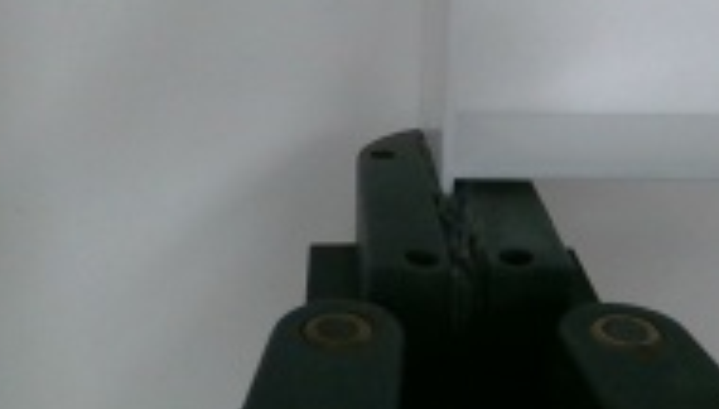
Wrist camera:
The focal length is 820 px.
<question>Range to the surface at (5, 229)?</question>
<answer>about 176 millimeters</answer>
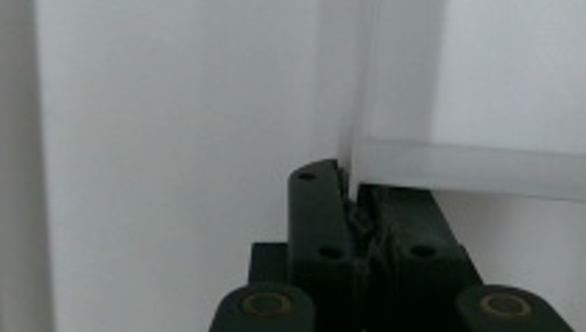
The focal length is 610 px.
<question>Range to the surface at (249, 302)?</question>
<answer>about 68 millimeters</answer>
